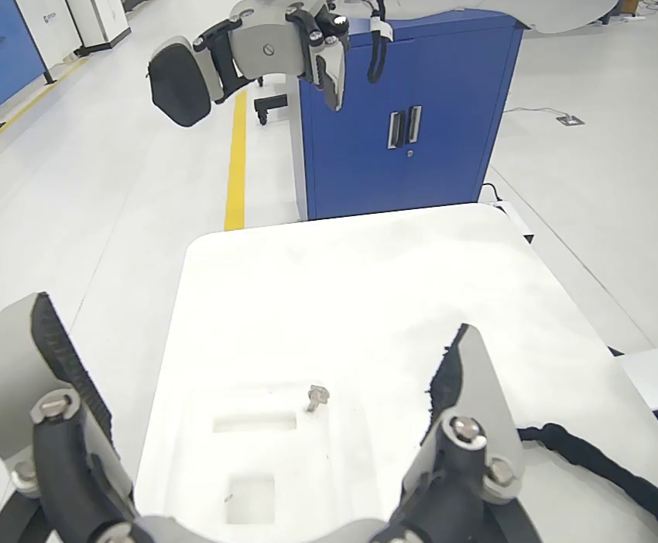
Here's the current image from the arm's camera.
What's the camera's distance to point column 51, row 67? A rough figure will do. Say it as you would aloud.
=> four hundred thirty-two centimetres
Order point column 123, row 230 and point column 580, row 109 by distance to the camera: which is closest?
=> point column 123, row 230
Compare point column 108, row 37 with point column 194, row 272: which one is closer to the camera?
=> point column 194, row 272
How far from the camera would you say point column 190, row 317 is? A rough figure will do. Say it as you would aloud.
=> fifty-seven centimetres
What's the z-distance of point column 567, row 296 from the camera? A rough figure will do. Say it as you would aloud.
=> fifty-nine centimetres
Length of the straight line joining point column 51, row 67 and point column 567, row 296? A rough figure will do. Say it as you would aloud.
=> six hundred two centimetres
